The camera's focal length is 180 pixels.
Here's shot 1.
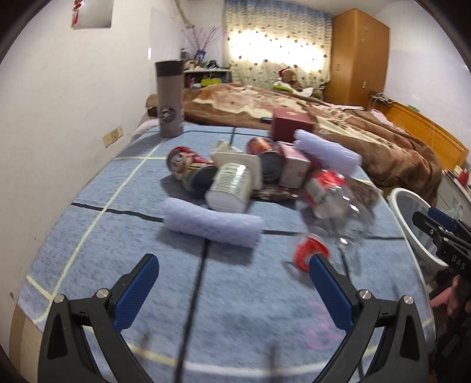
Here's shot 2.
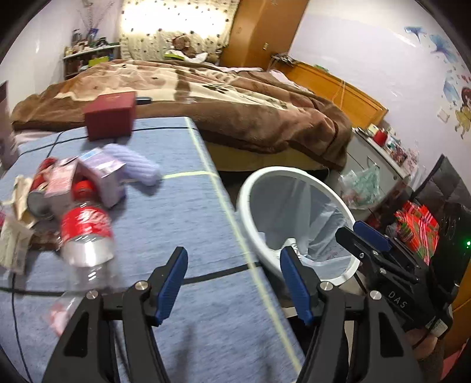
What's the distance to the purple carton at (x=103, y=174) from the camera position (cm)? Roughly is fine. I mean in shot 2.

16 centimetres

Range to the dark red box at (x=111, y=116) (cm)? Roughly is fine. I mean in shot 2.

25 centimetres

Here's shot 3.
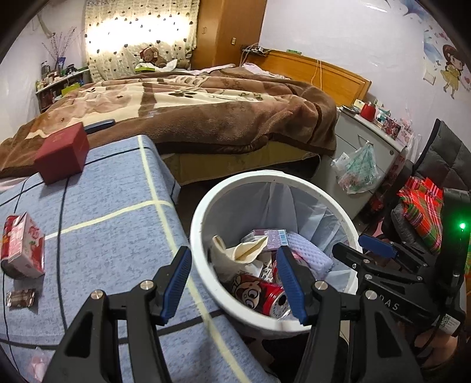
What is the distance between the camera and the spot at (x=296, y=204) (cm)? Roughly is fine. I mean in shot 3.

32 centimetres

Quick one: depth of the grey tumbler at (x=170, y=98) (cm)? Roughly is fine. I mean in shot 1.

36 centimetres

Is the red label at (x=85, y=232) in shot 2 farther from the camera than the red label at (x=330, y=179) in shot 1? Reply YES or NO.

NO

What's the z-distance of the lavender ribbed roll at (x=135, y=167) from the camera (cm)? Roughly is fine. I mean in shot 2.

22 centimetres

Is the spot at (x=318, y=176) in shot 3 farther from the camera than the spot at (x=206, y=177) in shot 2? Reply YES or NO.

YES

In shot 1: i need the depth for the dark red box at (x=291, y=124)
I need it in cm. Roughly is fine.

39 centimetres

